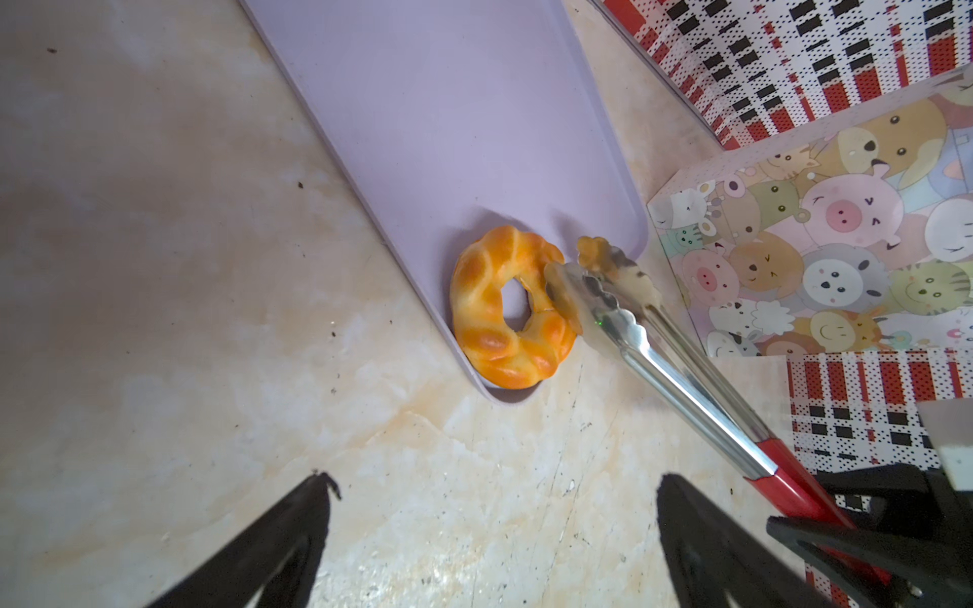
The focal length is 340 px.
The distance separating the tray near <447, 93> from the fingertips is 24.1 cm.
The distance separating the doughnut near <515, 357> from the fingertips is 12.3 cm.
